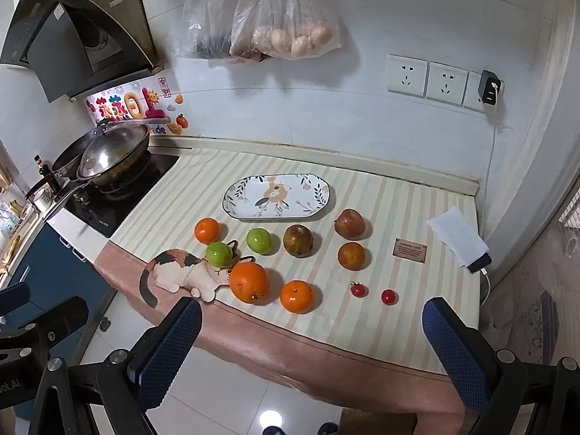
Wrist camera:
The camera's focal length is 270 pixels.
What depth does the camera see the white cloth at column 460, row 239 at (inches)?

approx. 21.2in

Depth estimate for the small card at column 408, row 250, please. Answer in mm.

approx. 551mm

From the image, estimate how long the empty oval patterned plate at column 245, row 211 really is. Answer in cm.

approx. 28.1cm

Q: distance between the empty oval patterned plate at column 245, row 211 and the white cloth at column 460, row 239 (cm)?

approx. 52.3cm

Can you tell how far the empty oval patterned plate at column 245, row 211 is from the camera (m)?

approx. 0.657m

